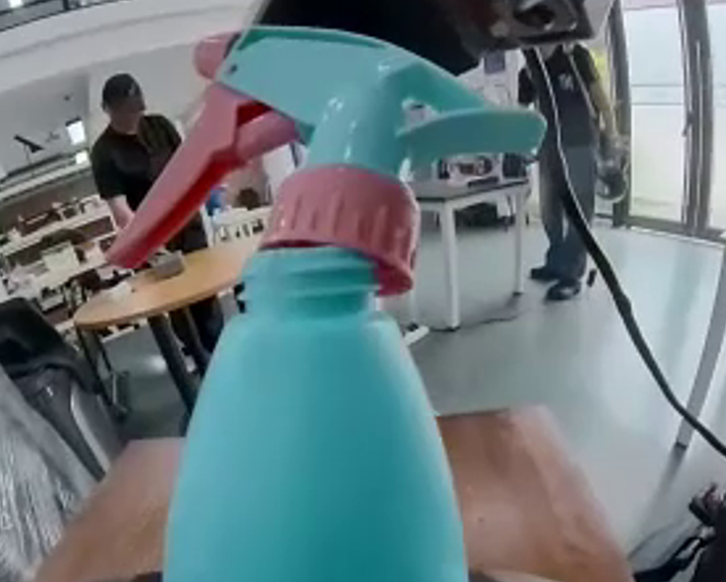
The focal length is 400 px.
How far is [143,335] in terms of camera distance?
2987mm

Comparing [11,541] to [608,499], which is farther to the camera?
[608,499]

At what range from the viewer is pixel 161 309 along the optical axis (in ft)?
3.889

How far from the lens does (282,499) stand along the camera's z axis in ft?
0.180

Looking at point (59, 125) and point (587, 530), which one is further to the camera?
point (59, 125)

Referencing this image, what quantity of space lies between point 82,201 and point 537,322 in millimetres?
3647

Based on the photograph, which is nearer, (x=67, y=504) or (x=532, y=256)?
(x=67, y=504)

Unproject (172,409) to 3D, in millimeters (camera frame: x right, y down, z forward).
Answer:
(-1005, 598, 1871)

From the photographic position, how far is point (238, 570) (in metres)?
0.051

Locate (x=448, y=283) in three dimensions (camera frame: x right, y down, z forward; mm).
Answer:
(470, -50, 2219)

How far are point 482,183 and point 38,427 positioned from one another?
2.429 m

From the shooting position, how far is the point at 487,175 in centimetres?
254.6

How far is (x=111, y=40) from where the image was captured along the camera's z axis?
2.695 metres

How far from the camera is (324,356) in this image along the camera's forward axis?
0.070 metres

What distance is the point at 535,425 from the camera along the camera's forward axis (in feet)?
1.437

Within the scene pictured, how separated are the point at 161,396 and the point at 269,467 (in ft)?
7.619

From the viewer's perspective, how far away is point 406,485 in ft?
0.203

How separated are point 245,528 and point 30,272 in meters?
3.869

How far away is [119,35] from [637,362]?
163.80 inches

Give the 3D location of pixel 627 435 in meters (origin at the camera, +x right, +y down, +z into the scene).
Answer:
(1.050, 0.512, 1.357)

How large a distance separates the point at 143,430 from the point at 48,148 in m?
3.196

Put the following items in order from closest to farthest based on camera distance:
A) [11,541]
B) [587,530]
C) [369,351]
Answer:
[369,351] < [587,530] < [11,541]

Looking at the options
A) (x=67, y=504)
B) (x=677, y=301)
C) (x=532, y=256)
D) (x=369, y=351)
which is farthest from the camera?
(x=532, y=256)
